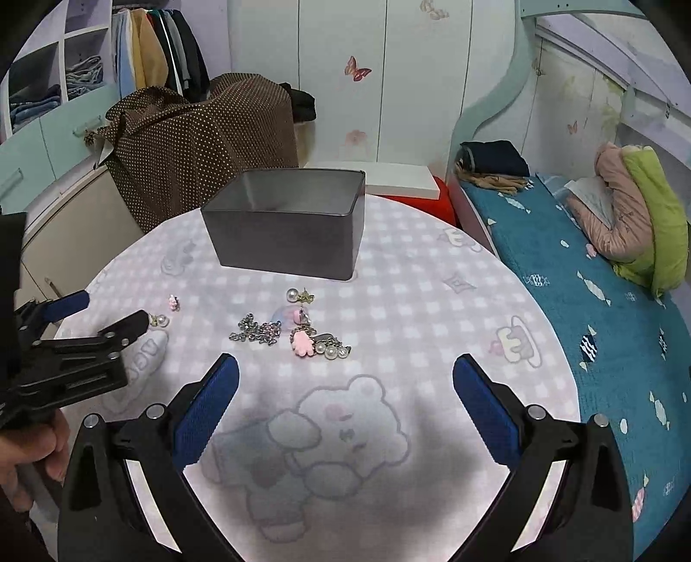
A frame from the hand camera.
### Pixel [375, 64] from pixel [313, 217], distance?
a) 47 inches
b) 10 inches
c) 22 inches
a

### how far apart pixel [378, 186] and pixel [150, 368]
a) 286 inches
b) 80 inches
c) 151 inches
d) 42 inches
d

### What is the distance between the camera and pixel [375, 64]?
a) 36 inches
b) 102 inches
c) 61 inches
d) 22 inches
a

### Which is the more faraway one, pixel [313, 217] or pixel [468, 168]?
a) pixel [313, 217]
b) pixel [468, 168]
b

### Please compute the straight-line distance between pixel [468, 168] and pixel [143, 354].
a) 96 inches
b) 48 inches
b

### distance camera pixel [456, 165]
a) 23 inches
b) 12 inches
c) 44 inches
c

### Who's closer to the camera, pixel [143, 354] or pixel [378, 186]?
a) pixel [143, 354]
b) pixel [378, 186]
a

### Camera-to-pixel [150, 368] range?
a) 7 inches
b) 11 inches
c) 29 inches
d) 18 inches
a

